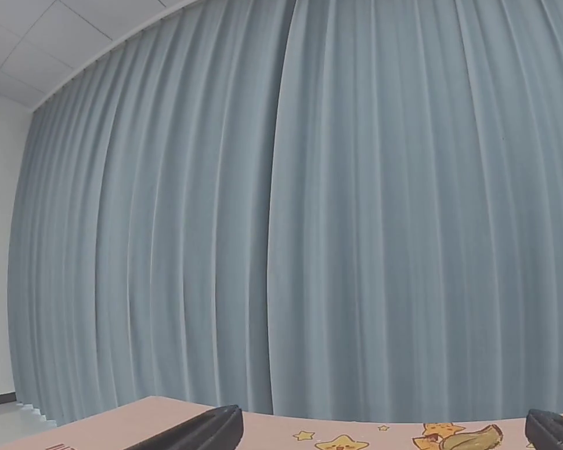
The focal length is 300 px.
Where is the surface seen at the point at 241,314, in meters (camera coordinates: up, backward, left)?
(-0.342, -1.186, 0.165)

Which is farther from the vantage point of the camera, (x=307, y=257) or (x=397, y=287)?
(x=307, y=257)

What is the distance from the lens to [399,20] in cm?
117.6

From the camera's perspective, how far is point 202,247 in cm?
137.1

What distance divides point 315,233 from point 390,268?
31.1 centimetres

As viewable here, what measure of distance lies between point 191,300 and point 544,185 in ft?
4.86

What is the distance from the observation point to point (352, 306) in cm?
103.4

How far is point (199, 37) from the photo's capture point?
1784 mm

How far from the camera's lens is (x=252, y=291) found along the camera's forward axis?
1.17 m

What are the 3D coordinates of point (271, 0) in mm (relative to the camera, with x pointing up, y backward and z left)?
(1268, -1571, 137)

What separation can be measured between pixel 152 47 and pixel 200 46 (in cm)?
51.6

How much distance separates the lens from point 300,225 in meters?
1.17

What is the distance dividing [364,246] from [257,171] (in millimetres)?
537

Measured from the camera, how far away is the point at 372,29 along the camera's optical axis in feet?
3.94

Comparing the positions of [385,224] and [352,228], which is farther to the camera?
[352,228]

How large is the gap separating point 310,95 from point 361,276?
80.2 centimetres

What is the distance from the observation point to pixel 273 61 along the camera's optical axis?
55.12 inches

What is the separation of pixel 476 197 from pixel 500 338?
1.603ft

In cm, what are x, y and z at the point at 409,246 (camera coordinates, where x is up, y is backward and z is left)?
(-6.7, -95.7, -42.7)

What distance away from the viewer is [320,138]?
3.895 ft

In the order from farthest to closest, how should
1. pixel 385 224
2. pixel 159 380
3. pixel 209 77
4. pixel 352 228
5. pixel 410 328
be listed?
pixel 209 77
pixel 159 380
pixel 352 228
pixel 385 224
pixel 410 328

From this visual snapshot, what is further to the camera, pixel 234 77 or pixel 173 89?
pixel 173 89

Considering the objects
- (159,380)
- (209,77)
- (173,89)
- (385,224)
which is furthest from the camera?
(173,89)
